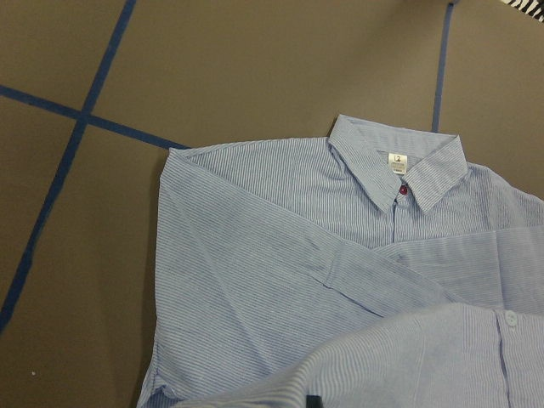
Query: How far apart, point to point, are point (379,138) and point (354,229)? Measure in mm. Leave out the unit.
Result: 122
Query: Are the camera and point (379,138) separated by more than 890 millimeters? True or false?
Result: False
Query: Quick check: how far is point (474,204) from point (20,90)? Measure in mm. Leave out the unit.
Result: 528
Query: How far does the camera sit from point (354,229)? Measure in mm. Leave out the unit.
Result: 448
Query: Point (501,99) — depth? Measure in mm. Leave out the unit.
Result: 567
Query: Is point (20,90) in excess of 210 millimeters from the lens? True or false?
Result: True
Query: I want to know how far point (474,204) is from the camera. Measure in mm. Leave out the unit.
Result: 508
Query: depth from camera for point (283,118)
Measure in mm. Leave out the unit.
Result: 453
